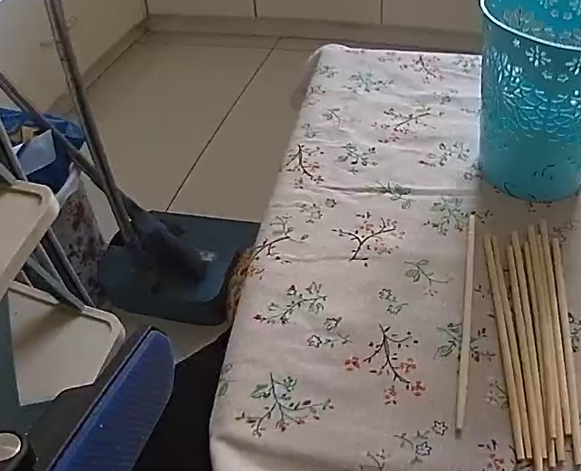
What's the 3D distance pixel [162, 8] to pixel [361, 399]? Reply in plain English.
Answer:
About 155.6 centimeters, straight-line.
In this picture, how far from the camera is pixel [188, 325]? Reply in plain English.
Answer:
Depth: 93.1 centimeters.
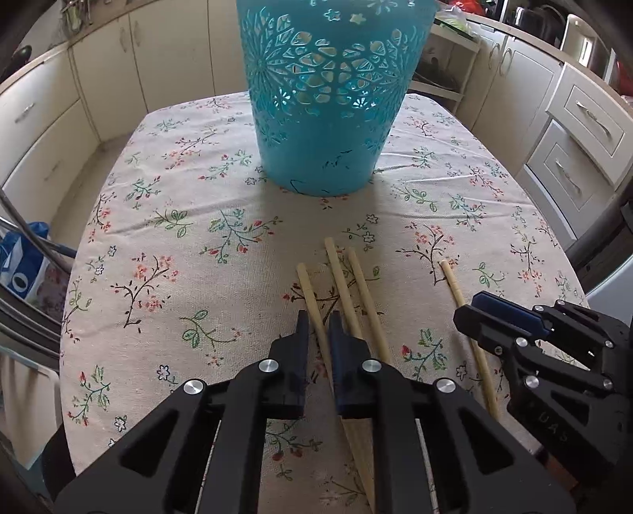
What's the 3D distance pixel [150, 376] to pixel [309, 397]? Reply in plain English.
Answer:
About 8.9 centimeters, straight-line.
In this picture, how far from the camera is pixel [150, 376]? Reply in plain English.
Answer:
Depth: 10.0 centimeters.
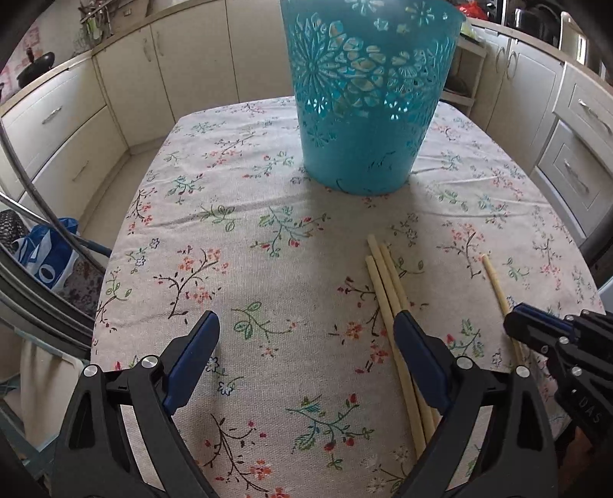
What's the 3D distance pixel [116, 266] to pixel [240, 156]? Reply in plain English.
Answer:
About 15.6 centimeters, straight-line.
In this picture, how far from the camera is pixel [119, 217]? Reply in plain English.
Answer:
Depth: 80.1 centimeters.
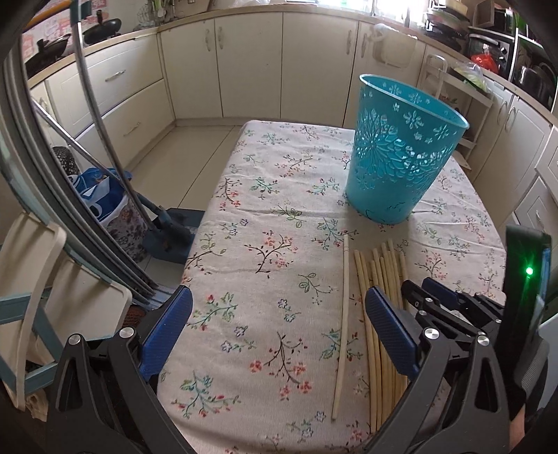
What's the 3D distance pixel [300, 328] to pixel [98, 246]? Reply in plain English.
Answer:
About 46.8 centimeters, straight-line.
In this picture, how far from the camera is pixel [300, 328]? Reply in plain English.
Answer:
Depth: 17.7 centimeters.
